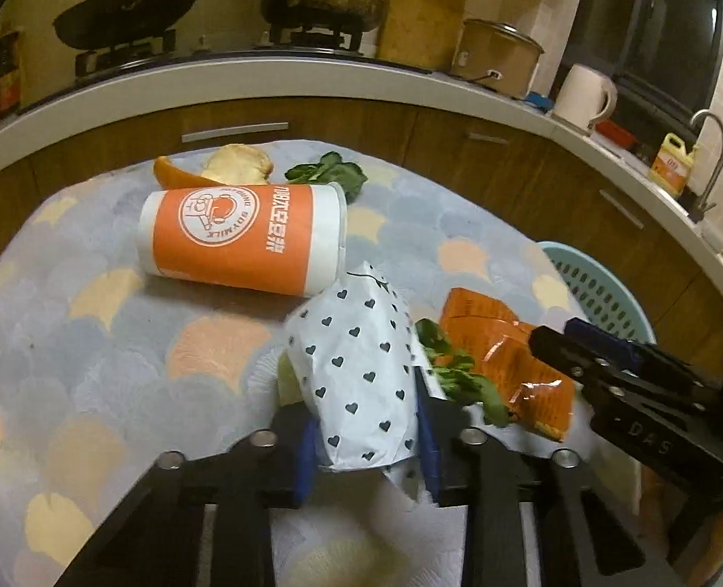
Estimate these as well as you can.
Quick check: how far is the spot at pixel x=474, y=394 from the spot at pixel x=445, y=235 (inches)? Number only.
6.6

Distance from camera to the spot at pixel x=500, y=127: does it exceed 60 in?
no

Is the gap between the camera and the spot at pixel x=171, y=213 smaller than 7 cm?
no

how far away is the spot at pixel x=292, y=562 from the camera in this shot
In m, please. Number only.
0.092

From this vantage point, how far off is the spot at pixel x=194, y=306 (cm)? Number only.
16.7

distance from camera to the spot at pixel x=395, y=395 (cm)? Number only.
9.5

